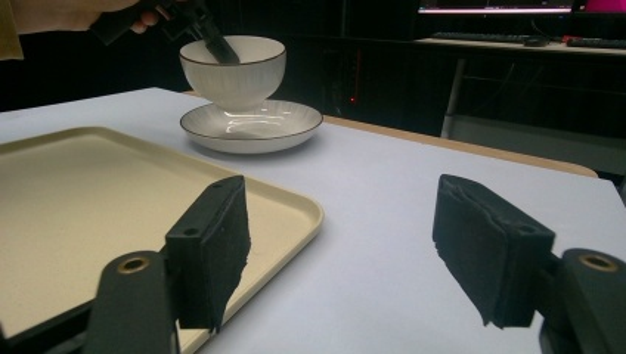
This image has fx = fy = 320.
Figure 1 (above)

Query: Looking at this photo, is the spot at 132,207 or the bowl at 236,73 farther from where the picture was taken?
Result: the bowl at 236,73
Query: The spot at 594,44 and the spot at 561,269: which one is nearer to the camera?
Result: the spot at 561,269
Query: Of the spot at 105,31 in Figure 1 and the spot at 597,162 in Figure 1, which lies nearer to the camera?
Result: the spot at 105,31 in Figure 1
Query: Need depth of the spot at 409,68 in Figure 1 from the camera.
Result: 162.7 cm
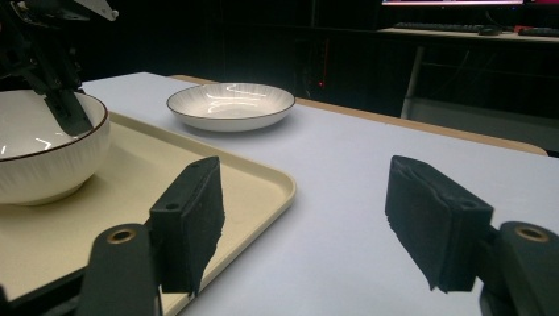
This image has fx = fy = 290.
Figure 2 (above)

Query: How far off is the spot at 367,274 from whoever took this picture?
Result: 18.2 cm
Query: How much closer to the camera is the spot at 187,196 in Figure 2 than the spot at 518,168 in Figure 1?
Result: 29.7 cm
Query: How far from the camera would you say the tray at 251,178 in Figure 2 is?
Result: 27.5 cm
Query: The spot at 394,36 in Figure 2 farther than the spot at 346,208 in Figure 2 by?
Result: 96.2 cm
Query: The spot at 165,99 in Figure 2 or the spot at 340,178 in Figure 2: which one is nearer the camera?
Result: the spot at 340,178 in Figure 2
